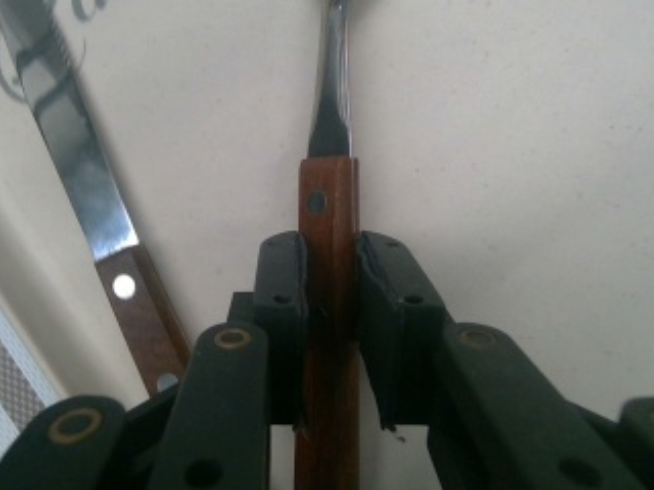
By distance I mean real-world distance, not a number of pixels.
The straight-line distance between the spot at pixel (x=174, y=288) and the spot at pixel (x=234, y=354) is 60 millimetres.
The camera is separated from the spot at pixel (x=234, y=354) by 66 millimetres.
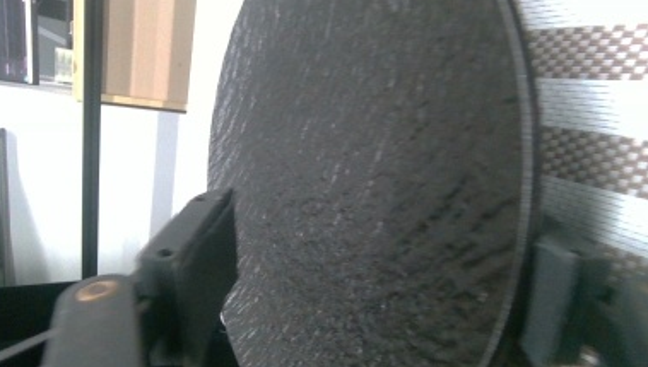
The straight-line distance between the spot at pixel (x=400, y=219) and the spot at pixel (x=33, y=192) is 1335 millimetres.
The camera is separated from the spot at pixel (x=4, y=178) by 1051 millimetres.
